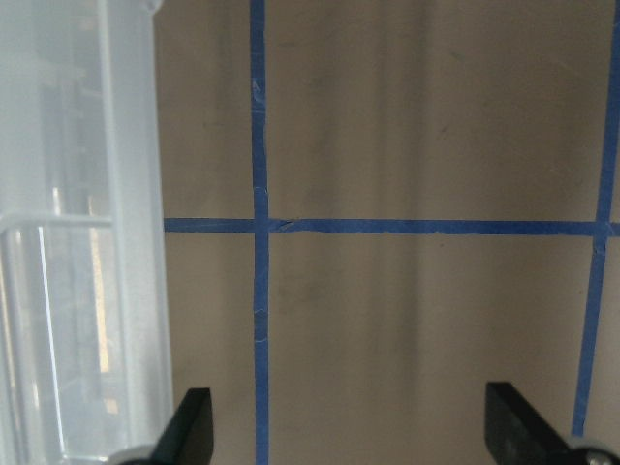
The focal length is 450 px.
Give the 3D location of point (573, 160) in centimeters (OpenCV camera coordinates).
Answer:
(17.6, -4.8, 30.1)

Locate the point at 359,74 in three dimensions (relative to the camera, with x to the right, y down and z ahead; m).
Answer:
(0.031, -0.103, 0.293)

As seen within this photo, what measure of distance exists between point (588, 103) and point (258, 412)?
31.2 centimetres

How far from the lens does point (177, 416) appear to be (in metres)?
0.12

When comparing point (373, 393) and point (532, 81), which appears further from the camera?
point (373, 393)

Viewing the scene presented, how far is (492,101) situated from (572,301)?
0.496 ft

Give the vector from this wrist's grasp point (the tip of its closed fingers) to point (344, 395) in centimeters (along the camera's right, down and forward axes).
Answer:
(1.2, 6.1, 16.8)

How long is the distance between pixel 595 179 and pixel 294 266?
0.21 metres

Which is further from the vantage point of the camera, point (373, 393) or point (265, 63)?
point (373, 393)

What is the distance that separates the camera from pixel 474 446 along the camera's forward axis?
33.5 centimetres

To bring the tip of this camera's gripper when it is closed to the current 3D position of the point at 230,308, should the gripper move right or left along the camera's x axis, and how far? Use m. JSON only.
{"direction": "left", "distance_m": 0.070}

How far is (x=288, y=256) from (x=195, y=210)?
71 mm

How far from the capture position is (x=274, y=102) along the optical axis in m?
0.30

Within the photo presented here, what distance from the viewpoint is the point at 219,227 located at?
30.9cm

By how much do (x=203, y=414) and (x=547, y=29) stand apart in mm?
303

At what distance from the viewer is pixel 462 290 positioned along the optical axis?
31.6cm

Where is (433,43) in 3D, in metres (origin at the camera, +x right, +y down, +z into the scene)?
(0.078, -0.122, 0.290)

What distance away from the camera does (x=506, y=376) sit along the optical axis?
1.069 feet

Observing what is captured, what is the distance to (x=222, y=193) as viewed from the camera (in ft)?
1.00

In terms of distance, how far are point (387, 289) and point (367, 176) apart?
0.08 m

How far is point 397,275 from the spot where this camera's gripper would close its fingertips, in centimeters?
16.4

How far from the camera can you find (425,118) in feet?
0.98

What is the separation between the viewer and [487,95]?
11.62 inches

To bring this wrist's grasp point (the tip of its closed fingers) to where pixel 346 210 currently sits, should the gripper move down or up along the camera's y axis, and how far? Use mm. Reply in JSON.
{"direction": "up", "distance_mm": 73}
